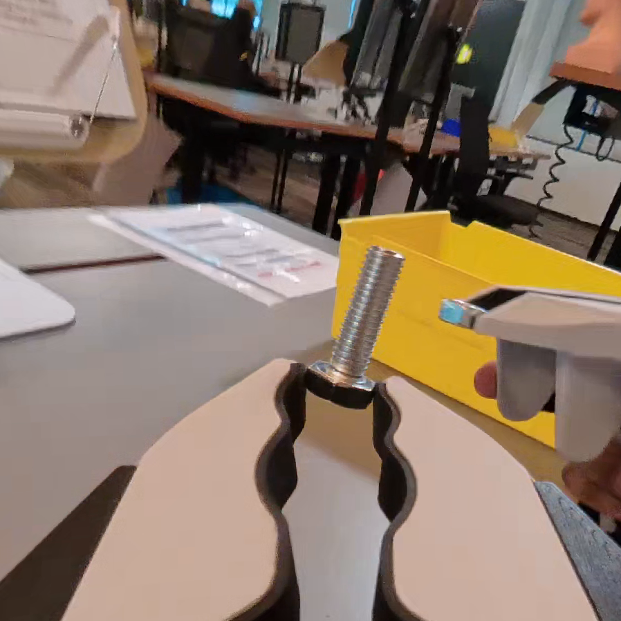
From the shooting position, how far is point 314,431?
1.207 ft

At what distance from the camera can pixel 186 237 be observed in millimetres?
718

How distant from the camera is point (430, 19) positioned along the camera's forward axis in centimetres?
137.8

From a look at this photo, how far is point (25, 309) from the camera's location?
446mm

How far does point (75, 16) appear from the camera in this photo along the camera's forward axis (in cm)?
40.8

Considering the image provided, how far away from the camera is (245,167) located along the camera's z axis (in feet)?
17.666

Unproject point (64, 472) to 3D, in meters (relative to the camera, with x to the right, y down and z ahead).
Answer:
(-0.128, 0.090, 0.289)

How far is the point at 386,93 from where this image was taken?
1231 millimetres

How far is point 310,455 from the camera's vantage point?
341mm

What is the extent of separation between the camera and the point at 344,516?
0.959ft
